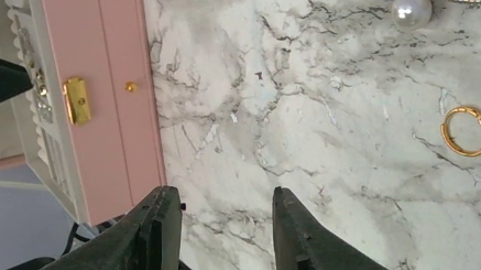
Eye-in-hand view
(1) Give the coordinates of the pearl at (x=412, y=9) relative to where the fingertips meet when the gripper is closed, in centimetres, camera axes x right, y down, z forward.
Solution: (7.1, -6.8, 3.5)
